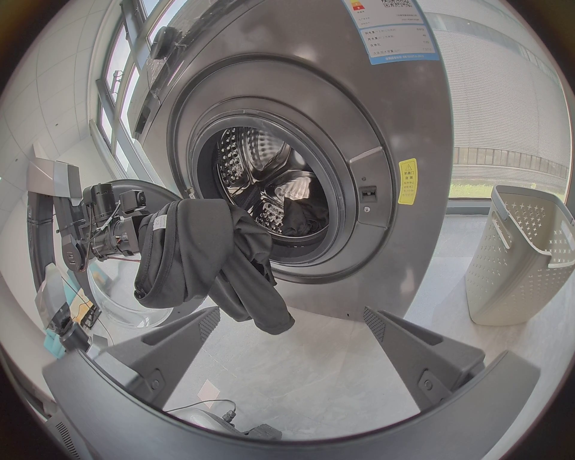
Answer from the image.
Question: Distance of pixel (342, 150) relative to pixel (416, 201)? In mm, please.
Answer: Roughly 103 mm

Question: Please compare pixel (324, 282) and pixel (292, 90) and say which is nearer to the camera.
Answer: Pixel (292, 90)

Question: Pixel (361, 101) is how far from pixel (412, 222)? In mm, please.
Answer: Roughly 150 mm

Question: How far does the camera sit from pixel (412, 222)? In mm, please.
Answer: Roughly 164 mm

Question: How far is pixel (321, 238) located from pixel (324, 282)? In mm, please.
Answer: Roughly 106 mm

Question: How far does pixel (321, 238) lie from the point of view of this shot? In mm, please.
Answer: Roughly 330 mm

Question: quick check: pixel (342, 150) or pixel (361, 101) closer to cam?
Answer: Pixel (361, 101)

